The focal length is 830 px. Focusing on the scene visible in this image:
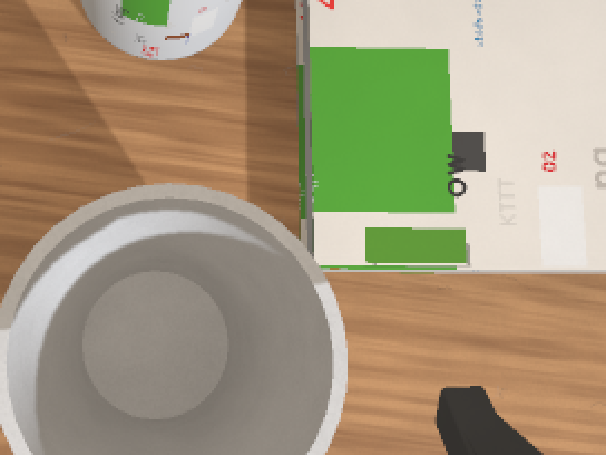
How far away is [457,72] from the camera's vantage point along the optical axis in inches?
10.37

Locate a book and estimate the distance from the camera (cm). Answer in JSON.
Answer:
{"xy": [584, 76], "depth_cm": 27.2}

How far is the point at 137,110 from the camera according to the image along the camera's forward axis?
0.26 meters

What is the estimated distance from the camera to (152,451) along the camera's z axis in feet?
0.70

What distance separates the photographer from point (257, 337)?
0.738 ft

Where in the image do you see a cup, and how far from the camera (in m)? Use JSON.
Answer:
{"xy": [170, 364], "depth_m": 0.251}
